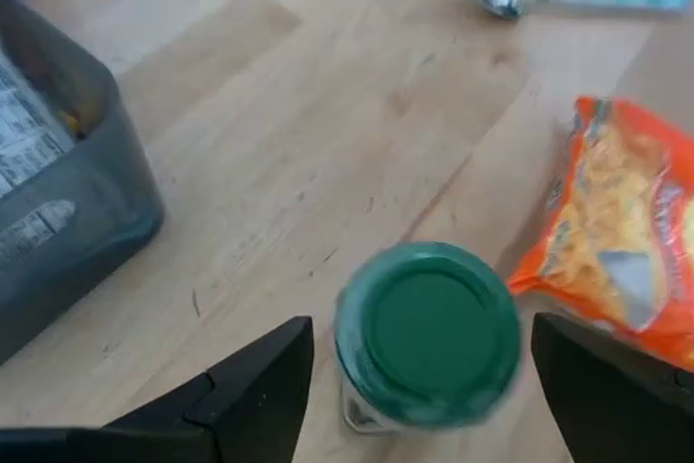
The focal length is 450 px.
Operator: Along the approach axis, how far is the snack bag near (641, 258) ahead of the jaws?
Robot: approx. 0.086 meters
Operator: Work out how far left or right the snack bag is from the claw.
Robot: 0.106 meters to the right
